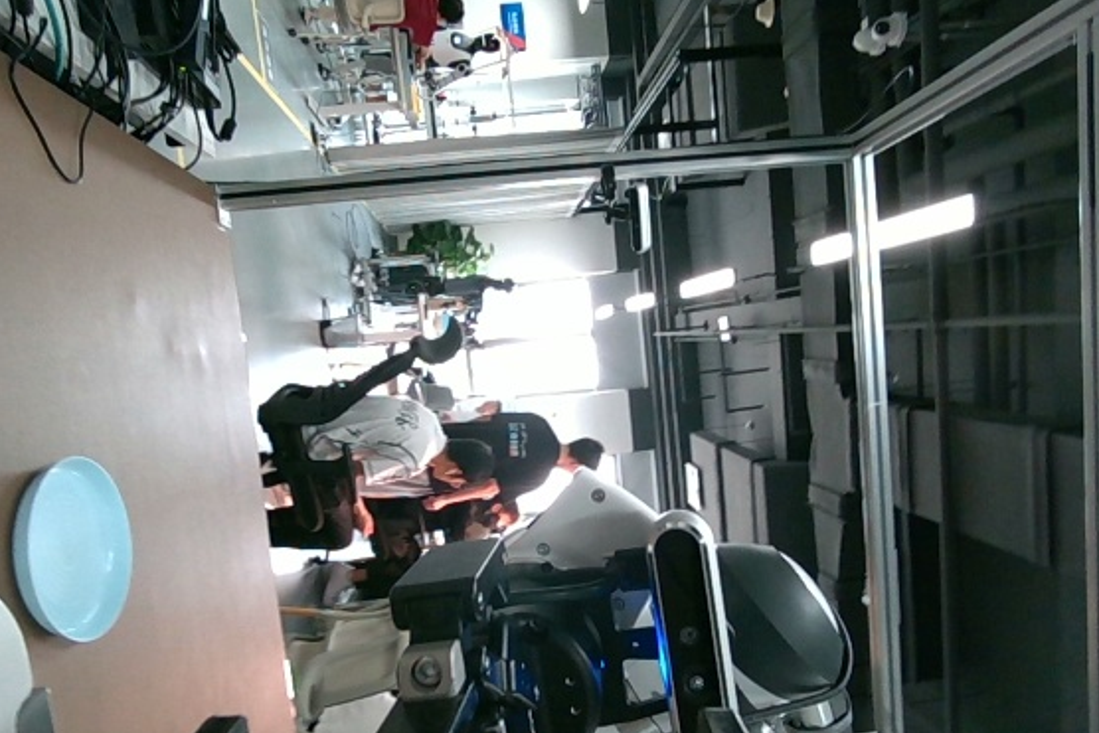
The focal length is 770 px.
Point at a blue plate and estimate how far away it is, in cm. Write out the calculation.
Position in the image: (72, 530)
Opposite edges: (72, 457), (72, 639)
Span in the image = 639 - 457 = 182 px
Physical span ≈ 17.9 cm
Distance from the camera = focal length × physical span / span in the image = 770 × 17.9 / 182 = 75.7 cm
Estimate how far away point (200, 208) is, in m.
1.272
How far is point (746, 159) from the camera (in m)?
1.379
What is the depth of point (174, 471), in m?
1.060
